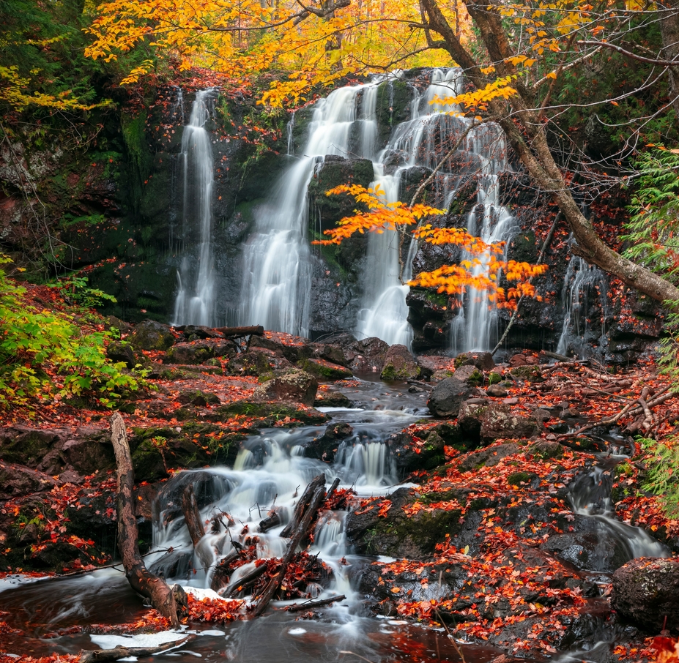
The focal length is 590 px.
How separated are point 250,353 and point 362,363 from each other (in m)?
3.02

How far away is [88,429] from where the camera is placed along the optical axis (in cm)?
770

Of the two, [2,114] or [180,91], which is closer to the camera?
[2,114]

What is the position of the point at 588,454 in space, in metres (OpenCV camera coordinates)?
(3.07, 1.51, 7.19)

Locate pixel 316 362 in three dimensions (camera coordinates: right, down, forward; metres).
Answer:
(-0.52, 0.72, 13.57)

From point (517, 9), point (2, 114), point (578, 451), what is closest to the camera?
point (517, 9)

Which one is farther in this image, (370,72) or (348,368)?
(370,72)

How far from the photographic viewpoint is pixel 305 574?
5961 millimetres

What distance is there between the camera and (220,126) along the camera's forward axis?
1809cm

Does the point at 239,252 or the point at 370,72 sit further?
the point at 370,72

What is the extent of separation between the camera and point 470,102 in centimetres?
637

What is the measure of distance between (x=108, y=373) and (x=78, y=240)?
8785 mm

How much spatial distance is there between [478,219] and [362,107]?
6.35 metres

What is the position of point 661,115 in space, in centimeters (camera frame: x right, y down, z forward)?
(686, -461, 1250)

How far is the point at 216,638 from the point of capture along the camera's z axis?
193 inches

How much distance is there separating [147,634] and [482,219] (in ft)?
42.6

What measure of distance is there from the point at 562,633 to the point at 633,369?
8.50 m

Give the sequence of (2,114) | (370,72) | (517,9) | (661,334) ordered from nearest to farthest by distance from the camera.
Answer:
(517,9) < (661,334) < (2,114) < (370,72)

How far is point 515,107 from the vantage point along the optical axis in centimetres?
735

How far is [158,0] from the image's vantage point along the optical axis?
10.9 metres

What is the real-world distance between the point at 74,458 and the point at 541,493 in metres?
5.50

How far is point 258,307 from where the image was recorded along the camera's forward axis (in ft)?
55.8

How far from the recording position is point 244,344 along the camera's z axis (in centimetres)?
1425
